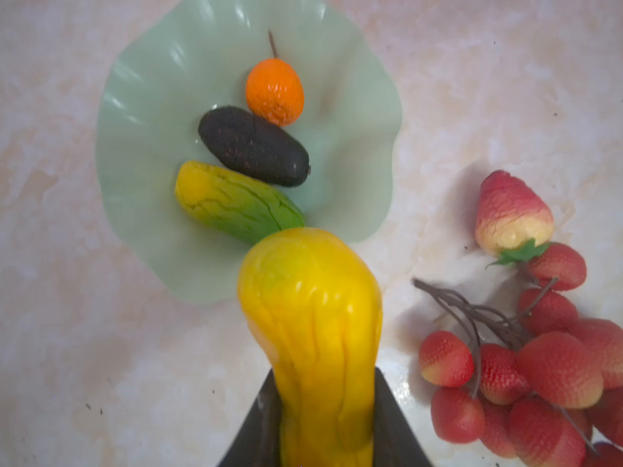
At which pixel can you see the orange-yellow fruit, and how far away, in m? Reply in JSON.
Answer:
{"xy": [311, 308], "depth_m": 0.063}

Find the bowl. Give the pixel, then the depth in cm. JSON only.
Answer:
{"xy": [142, 169], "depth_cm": 21.5}

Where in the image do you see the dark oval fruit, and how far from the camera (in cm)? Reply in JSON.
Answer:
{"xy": [253, 147], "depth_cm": 20.3}

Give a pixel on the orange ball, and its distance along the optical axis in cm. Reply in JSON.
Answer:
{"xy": [274, 90], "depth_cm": 20.9}

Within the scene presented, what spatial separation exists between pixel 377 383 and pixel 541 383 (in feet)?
0.445

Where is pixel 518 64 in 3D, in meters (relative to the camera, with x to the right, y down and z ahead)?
(0.200, -0.153, 0.241)

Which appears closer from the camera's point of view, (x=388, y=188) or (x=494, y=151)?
(x=388, y=188)

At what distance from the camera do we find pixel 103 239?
258 millimetres

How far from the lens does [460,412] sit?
172 mm

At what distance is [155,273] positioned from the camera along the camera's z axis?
0.185 meters

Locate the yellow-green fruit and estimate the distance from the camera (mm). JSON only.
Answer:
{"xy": [234, 202], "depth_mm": 195}

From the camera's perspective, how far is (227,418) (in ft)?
0.752

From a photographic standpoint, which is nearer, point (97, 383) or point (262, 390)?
point (262, 390)

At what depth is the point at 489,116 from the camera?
0.238 meters

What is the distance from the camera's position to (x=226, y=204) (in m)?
0.196

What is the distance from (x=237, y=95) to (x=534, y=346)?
0.964ft

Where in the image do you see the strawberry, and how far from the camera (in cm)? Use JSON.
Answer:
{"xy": [512, 214], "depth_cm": 18.1}

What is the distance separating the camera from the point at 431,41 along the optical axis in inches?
9.91

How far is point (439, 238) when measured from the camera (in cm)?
23.0

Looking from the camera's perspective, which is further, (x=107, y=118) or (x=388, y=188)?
(x=107, y=118)

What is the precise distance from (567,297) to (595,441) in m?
0.100

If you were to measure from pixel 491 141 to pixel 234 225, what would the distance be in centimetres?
24.0

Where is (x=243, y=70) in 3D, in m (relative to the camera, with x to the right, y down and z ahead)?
(-0.060, -0.137, 0.239)
